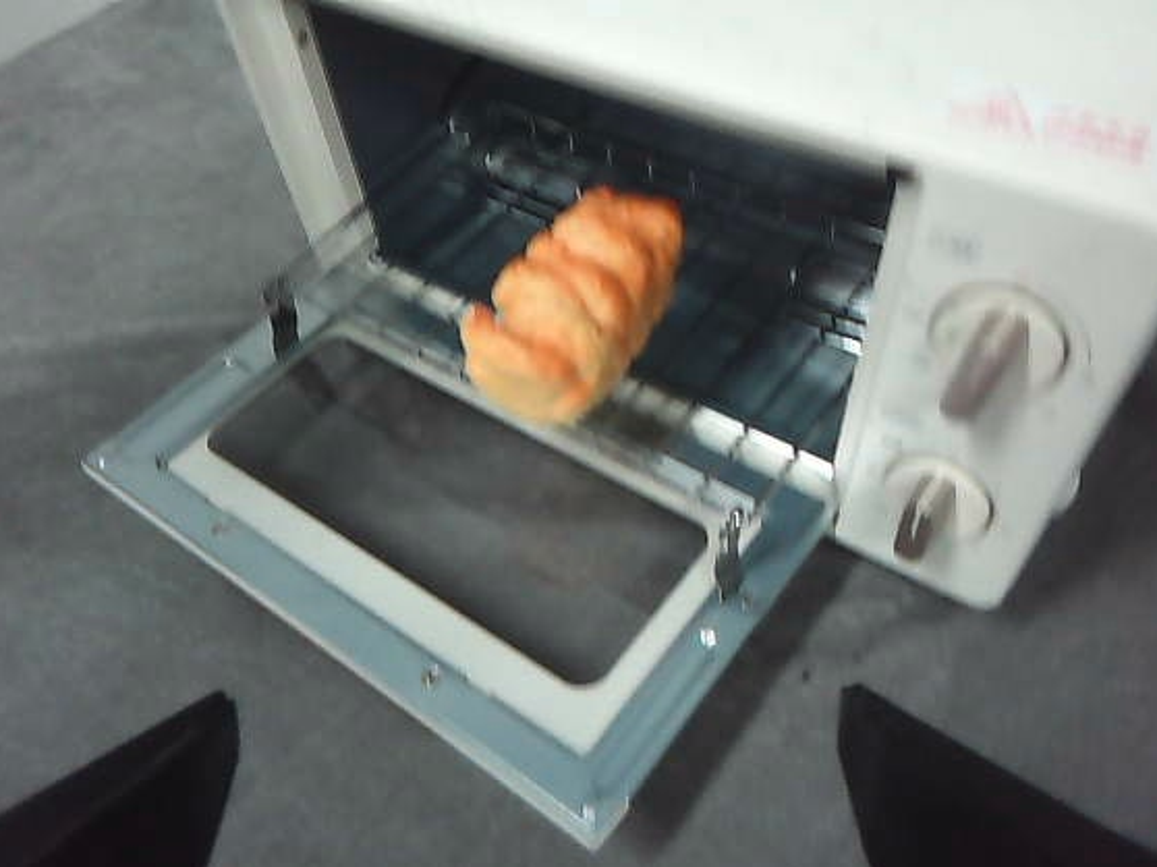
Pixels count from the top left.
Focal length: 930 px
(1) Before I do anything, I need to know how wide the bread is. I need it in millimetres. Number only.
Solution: 59
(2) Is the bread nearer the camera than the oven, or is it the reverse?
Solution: oven
